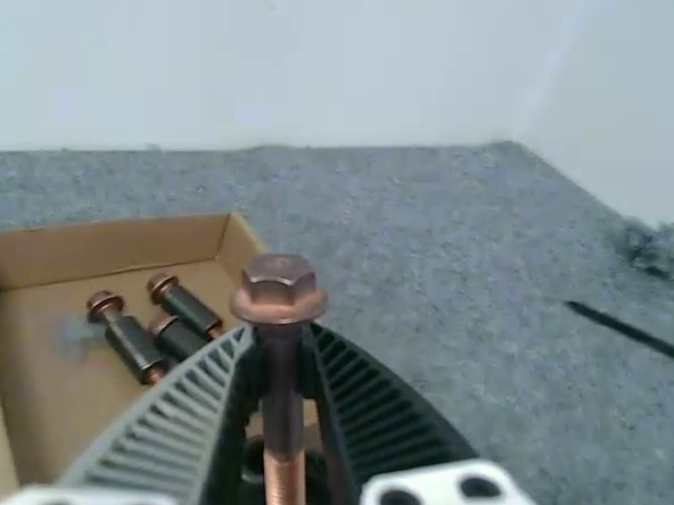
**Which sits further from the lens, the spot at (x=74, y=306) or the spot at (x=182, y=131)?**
The spot at (x=182, y=131) sits farther back.

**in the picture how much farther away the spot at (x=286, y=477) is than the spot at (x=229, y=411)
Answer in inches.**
Around 1.8 in, I think.

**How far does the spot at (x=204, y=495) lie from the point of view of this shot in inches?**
The spot at (x=204, y=495) sits about 2.9 in away.

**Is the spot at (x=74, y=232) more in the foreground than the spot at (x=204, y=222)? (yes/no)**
yes

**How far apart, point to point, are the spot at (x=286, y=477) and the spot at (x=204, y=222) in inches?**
10.9 in or so.

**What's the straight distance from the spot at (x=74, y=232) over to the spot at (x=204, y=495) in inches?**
It's about 11.9 in.

